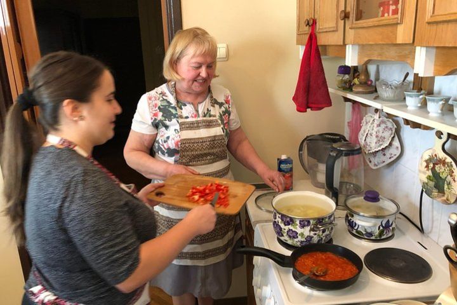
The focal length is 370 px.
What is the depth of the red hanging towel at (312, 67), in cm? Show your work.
Opposite edges: (312, 19), (329, 107)
Real span ~ 35.9 cm
Apparent span = sqrt((329 - 312)**2 + (107 - 19)**2) = 90 px
Depth = focal length * real span / apparent span = 370 * 35.9 / 90 = 147.6 cm
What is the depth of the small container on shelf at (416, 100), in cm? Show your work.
Opposite edges: (404, 93), (425, 93)
Real span ~ 6.4 cm
Apparent span = 425 - 404 = 21 px
Depth = focal length * real span / apparent span = 370 * 6.4 / 21 = 112.8 cm
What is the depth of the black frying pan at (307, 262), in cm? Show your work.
Opposite edges: (237, 252), (354, 253)
Real span ~ 33.3 cm
Apparent span = sqrt((354 - 237)**2 + (253 - 252)**2) = 117 px
Depth = focal length * real span / apparent span = 370 * 33.3 / 117 = 105.3 cm
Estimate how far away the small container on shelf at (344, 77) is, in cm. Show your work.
Opposite edges: (344, 64), (344, 90)
Real span ~ 11.0 cm
Apparent span = 90 - 64 = 26 px
Depth = focal length * real span / apparent span = 370 * 11.0 / 26 = 156.5 cm
